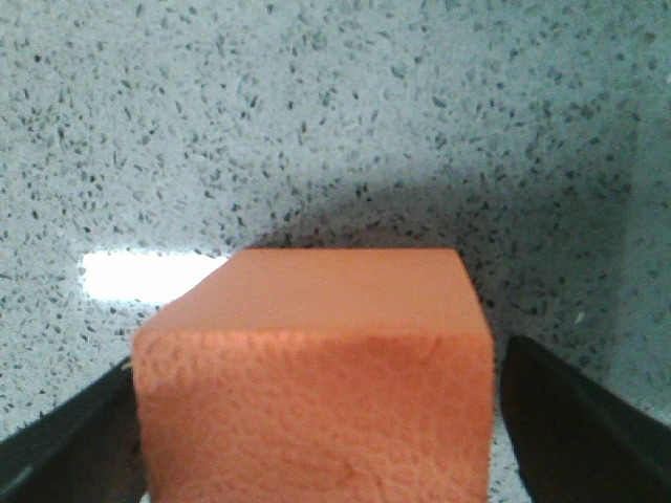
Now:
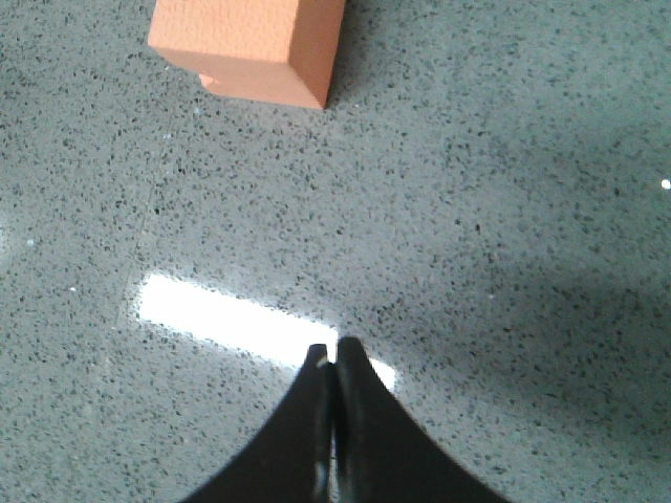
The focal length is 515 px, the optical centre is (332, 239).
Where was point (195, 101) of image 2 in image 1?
out of view
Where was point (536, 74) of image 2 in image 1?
[99, 326]
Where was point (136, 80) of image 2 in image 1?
out of view
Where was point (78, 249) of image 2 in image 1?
out of view
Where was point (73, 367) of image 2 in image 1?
out of view
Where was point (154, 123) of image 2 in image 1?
out of view
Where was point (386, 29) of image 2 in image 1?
out of view
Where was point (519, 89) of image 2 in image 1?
[84, 349]
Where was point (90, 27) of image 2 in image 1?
out of view
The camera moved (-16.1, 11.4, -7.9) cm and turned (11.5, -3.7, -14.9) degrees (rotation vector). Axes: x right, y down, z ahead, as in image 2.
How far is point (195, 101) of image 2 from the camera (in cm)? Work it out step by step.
Match in image 1: out of view, so can't triangulate
Depth ≈ 26.9 cm
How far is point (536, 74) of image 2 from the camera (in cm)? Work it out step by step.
Match in image 1: (99, 326)
Lens distortion: small
Corrected for the turn = (99, 326) rotated by (-11.5, 3.7, 14.9) degrees = (101, 371)
Shift in x = 101 - 536 = -435 px
Pixels from centre = 101 - 332 = -231 px
Depth = (focal length × move right - pixels from centre × move ahead) / shift = (515 × (-16.1) - (-231) × (-7.9)) / (-435) = (-8291.5 - 1824.9) / (-435) = -10116.4 / (-435) = 23.3 cm
